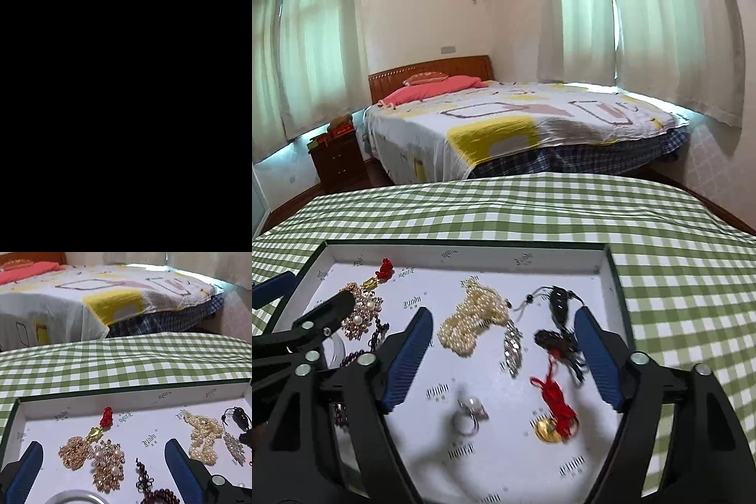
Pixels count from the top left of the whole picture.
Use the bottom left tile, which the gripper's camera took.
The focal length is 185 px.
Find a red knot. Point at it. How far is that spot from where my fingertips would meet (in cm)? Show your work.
Where the fingertips would meet: at (104, 443), depth: about 13.1 cm
Red knot: at (102, 425), depth: about 20.5 cm
Ahead = object depth - fingertip depth = 20.5 - 13.1 = 7.4 cm
Right of the fingertips: about -0.2 cm
Down from the fingertips: about 0.0 cm
Straight-line distance = sqrt(ahead^2 + right^2 + down^2) = sqrt(7.4^2 + (-0.2)^2 + 0.0^2) = 7.4 cm
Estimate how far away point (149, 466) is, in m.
0.172
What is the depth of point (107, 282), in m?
0.643
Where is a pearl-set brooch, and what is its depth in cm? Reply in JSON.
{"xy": [109, 466], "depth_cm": 16.9}
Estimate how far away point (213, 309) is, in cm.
110.1
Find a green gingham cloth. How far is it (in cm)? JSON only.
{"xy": [90, 362], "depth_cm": 31.3}
